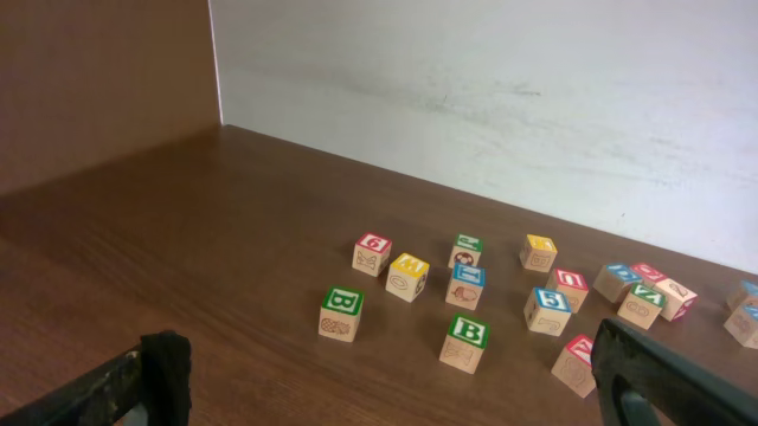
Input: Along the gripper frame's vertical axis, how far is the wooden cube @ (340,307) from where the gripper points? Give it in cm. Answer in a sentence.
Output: In the gripper's own frame, the vertical correction needed to align with the wooden cube @ (340,307) is 13.2 cm down.
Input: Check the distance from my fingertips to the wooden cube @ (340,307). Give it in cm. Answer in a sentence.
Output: The distance separating the wooden cube @ (340,307) from the fingertips is 22.1 cm.
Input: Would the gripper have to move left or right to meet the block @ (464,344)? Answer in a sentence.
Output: To center on the block @ (464,344), the arm must translate right.
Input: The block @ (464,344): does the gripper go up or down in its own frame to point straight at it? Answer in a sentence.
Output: In the gripper's own frame, pointing straight at the block @ (464,344) requires the gripper to move down.
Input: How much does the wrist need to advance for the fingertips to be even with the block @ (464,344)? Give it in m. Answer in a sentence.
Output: Depth-wise, along the approach, the block @ (464,344) lies in front of the fingers by 0.153 m.
